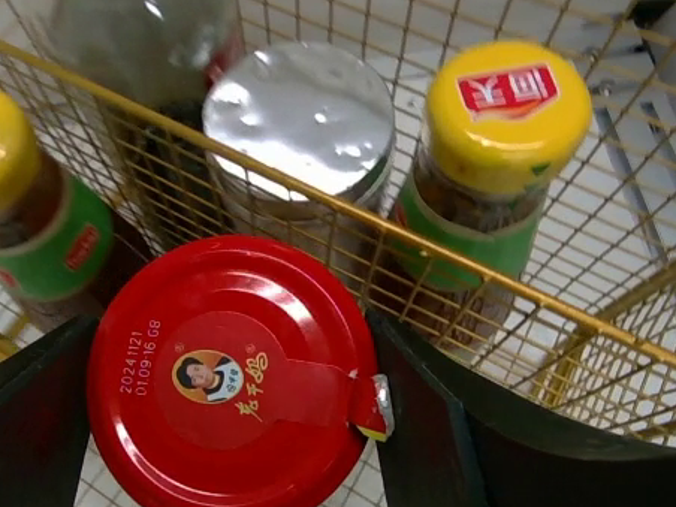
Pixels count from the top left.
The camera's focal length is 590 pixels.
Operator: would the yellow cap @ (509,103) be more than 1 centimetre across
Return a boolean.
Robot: true
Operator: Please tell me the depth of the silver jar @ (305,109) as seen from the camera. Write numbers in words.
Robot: eighteen centimetres
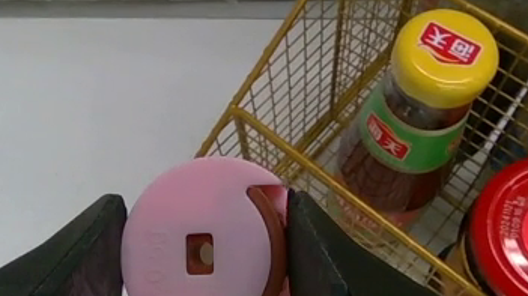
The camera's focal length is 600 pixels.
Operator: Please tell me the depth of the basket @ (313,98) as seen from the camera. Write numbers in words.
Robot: forty-five centimetres
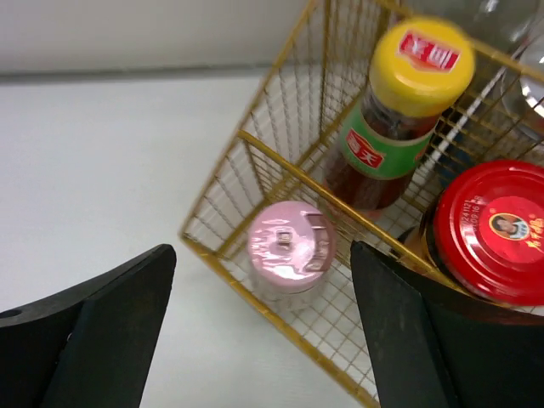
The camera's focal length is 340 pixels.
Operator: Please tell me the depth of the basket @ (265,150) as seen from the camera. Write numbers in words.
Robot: nineteen centimetres
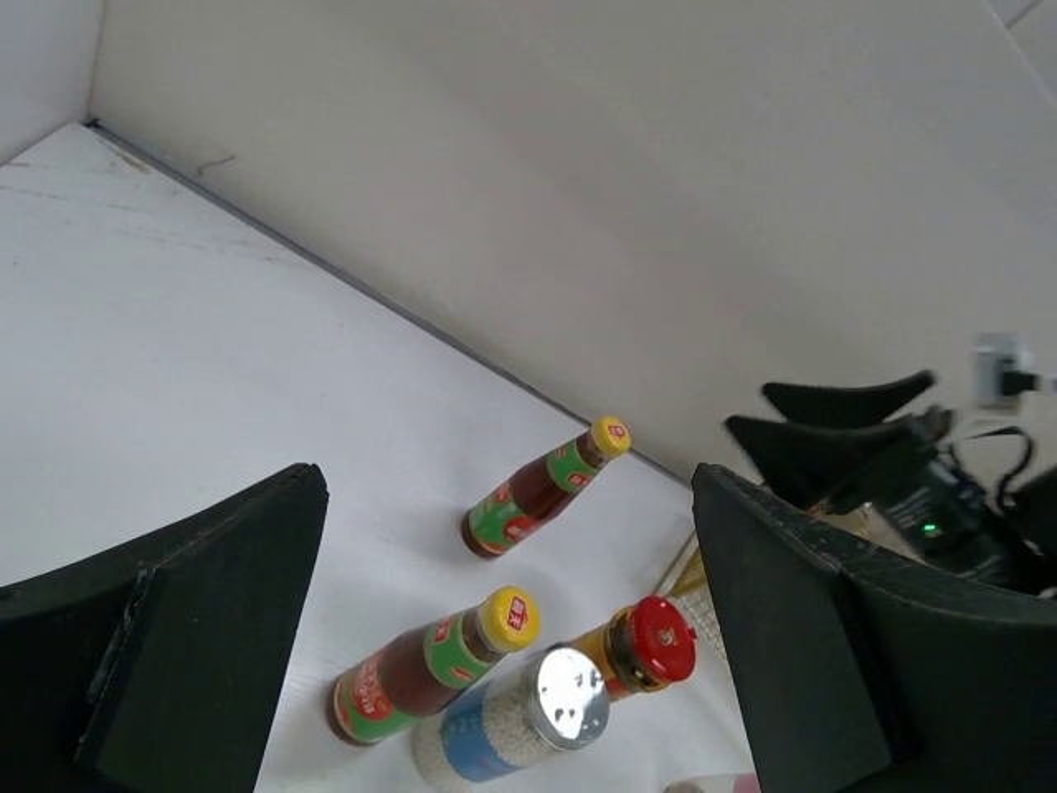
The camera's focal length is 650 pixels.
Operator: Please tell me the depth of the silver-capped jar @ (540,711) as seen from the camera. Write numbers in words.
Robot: thirty-seven centimetres
